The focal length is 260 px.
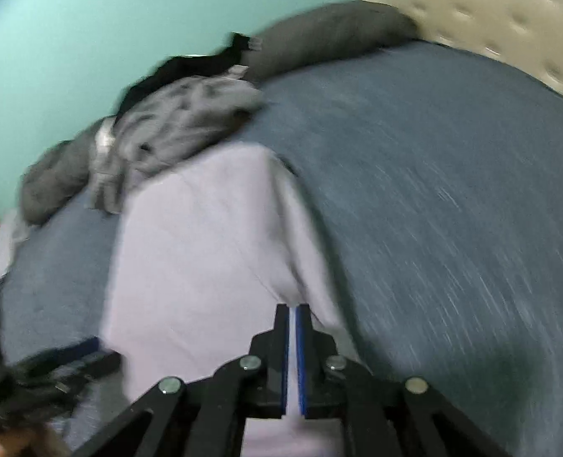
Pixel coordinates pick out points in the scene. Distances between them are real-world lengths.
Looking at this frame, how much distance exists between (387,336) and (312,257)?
0.086 meters

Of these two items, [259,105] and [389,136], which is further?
[259,105]

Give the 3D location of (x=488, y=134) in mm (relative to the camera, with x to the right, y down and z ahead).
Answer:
(283, -138, 254)

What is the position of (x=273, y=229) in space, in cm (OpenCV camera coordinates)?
(-0.7, 0.1, 21.4)

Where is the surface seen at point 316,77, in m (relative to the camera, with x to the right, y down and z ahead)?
(0.087, -0.404, 0.599)

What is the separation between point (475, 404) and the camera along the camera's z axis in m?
0.101

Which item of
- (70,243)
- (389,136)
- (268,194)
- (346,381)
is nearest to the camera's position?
(346,381)

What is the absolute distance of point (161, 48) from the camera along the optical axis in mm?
768

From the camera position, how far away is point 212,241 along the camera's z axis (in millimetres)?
228

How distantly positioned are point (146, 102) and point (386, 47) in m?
0.681

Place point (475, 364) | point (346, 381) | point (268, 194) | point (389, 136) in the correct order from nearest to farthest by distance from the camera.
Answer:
point (346, 381)
point (475, 364)
point (268, 194)
point (389, 136)

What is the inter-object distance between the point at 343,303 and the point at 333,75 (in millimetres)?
597

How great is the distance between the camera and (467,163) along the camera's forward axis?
0.242m

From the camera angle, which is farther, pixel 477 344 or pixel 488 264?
pixel 488 264

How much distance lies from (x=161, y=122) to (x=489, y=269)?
598 millimetres

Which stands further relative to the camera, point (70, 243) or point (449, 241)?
point (70, 243)

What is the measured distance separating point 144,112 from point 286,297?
565 millimetres

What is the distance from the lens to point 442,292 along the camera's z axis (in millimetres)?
167

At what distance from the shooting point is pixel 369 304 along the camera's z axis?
18.6 centimetres

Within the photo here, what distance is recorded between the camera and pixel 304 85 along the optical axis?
22.83 inches

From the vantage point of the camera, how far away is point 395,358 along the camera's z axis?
14.8 cm

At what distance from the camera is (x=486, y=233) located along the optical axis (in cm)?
18.0

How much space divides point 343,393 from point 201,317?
0.491ft
